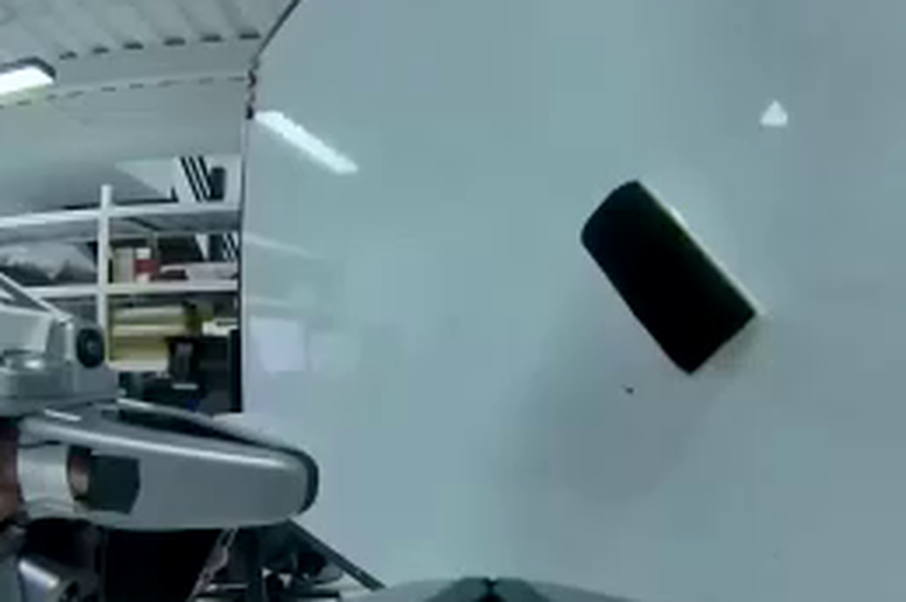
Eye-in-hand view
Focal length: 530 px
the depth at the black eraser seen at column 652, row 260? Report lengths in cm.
32.9
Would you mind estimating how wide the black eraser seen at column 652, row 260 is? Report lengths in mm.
60
